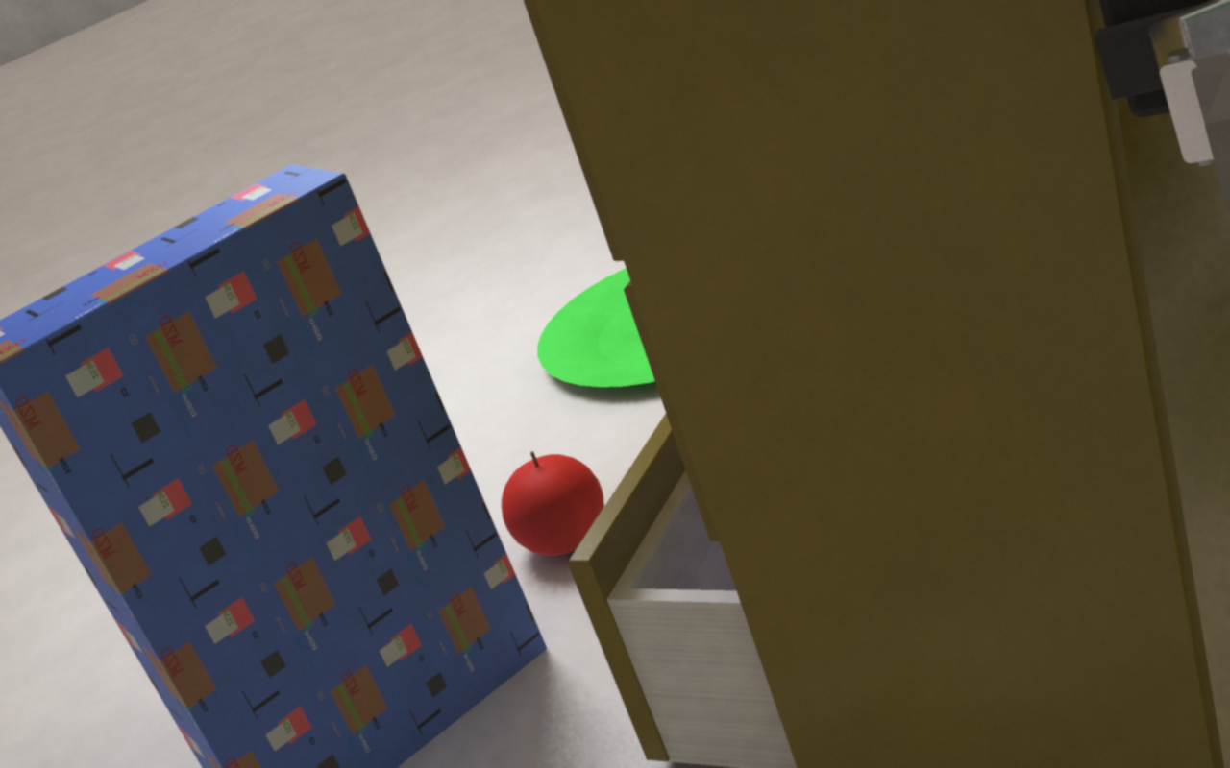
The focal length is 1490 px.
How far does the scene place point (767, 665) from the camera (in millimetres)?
646

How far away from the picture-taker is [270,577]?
73.4 cm

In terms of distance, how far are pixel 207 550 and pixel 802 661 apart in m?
0.29

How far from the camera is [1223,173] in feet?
0.99

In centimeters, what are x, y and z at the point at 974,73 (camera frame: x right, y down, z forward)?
(11.2, -9.6, 46.3)

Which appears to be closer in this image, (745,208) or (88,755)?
(745,208)

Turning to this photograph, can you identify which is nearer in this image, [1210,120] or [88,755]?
[1210,120]

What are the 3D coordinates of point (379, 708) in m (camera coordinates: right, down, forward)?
(-0.125, 0.172, 0.789)

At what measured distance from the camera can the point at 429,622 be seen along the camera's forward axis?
0.80 metres

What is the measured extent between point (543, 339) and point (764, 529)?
0.60 meters

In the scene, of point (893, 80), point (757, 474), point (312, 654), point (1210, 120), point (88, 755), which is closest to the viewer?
point (1210, 120)

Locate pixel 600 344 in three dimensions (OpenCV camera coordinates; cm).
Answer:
(-1.2, -3.1, 116.6)

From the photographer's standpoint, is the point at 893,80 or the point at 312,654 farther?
the point at 312,654

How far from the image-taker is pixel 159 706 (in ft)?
3.04

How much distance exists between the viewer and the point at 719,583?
76.9cm

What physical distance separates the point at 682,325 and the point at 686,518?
19.9 centimetres

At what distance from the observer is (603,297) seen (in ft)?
4.01

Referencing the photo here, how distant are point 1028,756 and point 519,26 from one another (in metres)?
1.72

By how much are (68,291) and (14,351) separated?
0.193 feet

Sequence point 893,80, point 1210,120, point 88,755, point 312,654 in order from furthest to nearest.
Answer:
1. point 88,755
2. point 312,654
3. point 893,80
4. point 1210,120

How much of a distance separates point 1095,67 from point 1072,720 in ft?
0.90

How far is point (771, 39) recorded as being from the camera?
48.4cm

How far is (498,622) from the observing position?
32.57 inches
